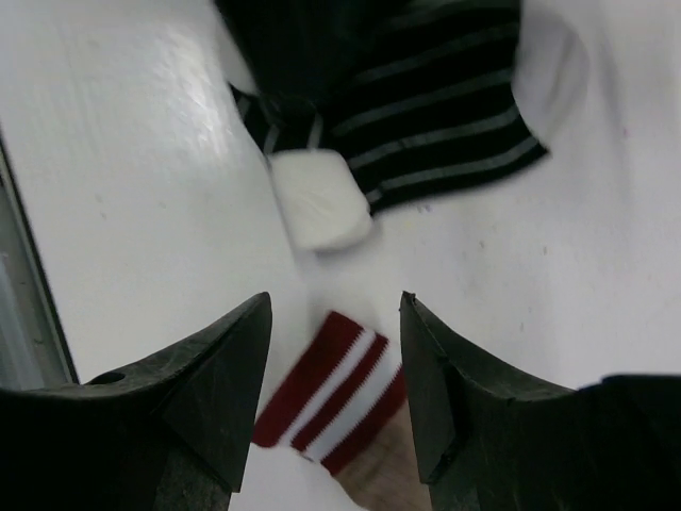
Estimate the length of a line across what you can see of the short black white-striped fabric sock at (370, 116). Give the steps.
Actual size ~ 11.5 cm
Edge pixels: (259, 146), (511, 79)
Size in the image = sqrt((511 - 259)**2 + (146 - 79)**2) = 261 px
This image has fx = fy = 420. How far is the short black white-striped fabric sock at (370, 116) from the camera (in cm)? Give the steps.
Depth = focal length * actual size / size in the image = 420 * 11.5 / 261 = 18.5 cm
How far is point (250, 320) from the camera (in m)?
0.120
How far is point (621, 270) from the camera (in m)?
0.203
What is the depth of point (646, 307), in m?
0.206
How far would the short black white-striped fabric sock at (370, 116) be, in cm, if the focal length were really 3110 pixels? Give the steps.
Depth = focal length * actual size / size in the image = 3110 * 11.5 / 261 = 137.0 cm
